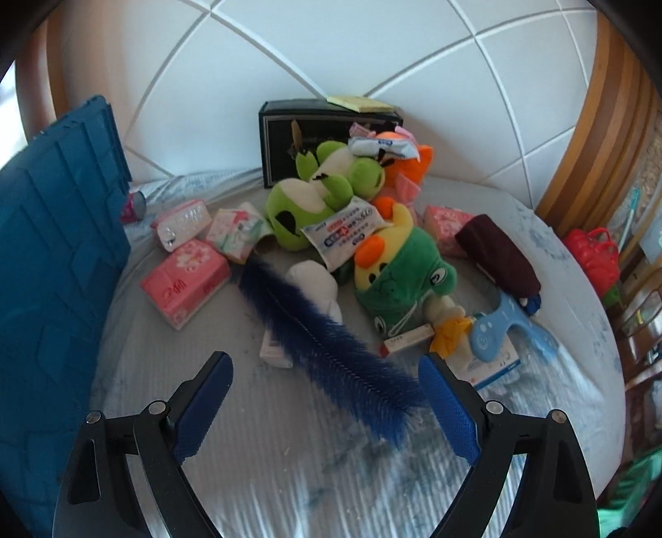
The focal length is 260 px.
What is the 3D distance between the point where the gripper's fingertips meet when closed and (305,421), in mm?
186

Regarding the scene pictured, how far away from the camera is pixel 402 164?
0.381 m

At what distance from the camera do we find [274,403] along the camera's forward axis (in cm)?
27.6

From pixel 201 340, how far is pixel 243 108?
52.1cm

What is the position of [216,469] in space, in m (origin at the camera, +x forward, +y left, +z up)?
(0.216, 0.127, -0.215)

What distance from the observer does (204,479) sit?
0.205 metres

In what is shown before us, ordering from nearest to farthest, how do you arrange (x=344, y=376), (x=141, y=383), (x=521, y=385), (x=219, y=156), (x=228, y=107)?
(x=344, y=376) → (x=141, y=383) → (x=521, y=385) → (x=228, y=107) → (x=219, y=156)

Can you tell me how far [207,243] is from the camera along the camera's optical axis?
361 millimetres

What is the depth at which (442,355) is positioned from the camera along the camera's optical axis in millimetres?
295

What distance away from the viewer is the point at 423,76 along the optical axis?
16.80 inches

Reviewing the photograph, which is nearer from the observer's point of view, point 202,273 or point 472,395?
point 472,395

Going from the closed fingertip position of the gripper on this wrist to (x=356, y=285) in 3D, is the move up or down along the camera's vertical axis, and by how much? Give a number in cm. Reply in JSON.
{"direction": "up", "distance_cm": 3.1}

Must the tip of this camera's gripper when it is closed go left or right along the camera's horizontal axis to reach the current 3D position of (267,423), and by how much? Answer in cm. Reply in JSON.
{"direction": "left", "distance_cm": 6.9}

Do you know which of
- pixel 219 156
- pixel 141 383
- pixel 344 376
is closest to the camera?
pixel 344 376

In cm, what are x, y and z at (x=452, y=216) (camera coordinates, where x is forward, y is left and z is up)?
(42.0, -23.2, 12.3)

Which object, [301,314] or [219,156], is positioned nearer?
[301,314]

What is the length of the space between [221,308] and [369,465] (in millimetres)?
287

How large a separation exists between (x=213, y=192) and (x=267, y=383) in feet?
1.469

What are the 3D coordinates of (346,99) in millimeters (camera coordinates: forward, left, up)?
(423, -41, 373)

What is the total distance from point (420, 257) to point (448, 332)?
0.342 feet

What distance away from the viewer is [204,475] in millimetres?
209

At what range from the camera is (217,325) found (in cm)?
33.1

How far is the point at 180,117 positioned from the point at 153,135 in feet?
0.335

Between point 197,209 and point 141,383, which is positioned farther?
point 197,209

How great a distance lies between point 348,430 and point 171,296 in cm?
27.9

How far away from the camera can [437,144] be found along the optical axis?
579 millimetres

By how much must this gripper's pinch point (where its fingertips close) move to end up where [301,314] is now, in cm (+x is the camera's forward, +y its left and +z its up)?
(15.8, 2.8, -0.1)
